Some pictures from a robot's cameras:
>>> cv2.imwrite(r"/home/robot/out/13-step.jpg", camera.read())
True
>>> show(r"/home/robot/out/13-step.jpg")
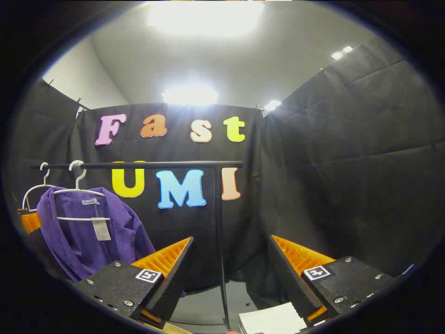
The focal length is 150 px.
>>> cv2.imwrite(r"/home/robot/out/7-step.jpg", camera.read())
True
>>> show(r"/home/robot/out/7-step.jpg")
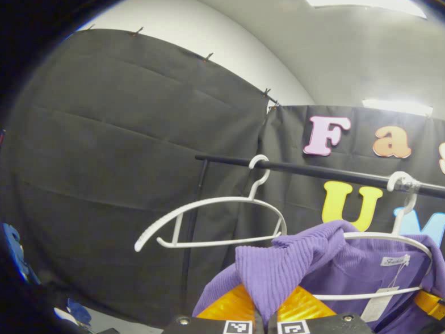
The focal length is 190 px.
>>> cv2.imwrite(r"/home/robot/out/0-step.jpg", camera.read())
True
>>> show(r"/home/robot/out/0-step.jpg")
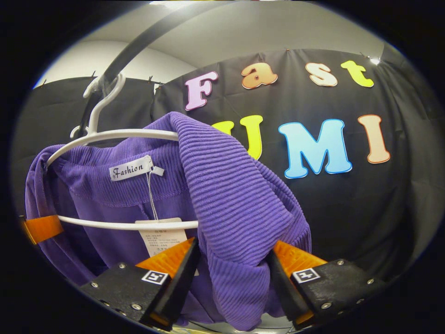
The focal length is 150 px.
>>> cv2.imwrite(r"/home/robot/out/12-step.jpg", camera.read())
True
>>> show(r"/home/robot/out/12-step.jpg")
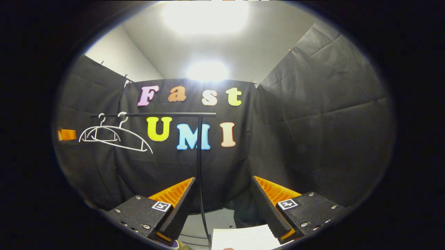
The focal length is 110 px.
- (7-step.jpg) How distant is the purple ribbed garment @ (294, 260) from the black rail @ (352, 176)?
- 0.6 ft
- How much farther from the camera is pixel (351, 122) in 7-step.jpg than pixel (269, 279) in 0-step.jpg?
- 2.9 ft
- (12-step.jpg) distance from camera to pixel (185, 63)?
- 8.1 ft
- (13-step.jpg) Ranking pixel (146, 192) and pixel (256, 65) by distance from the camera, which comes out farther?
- pixel (256, 65)
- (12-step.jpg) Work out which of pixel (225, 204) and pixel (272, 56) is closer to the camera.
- pixel (225, 204)
